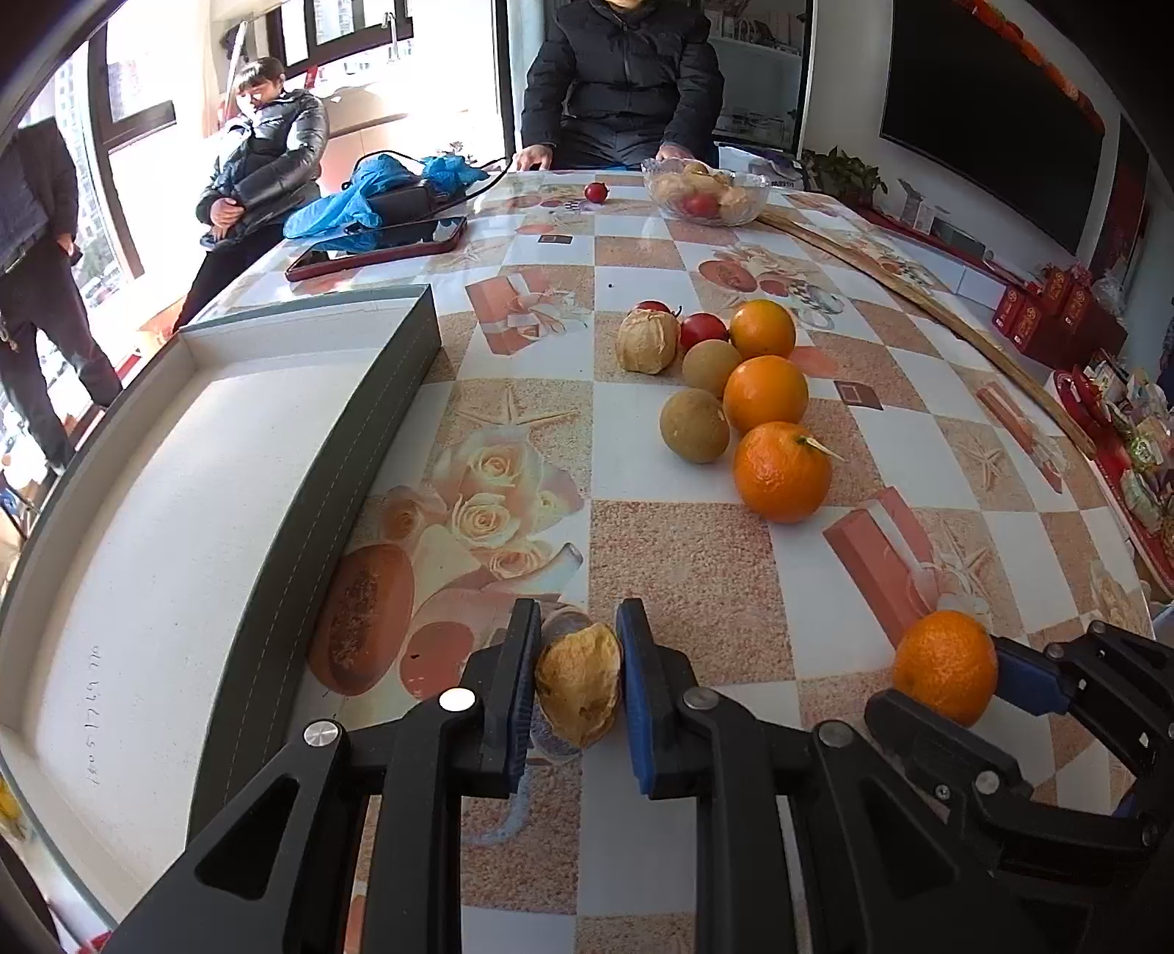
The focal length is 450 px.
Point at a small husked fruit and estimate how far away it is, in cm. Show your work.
Pixel: (695, 428)
Edge pixels: (681, 391), (705, 462)
Apparent size = √((705 - 681)² + (462 - 391)²) = 75 px
Actual size ≈ 2.7 cm
Distance from the camera = focal length · actual size / apparent size = 450 · 2.7 / 75 = 16.2 cm
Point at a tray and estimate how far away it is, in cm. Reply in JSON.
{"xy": [221, 432], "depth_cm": 18.1}
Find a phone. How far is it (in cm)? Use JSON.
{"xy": [434, 236], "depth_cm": 31.4}
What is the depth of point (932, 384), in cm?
20.8
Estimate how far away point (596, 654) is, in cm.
10.2
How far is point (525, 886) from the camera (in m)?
0.082
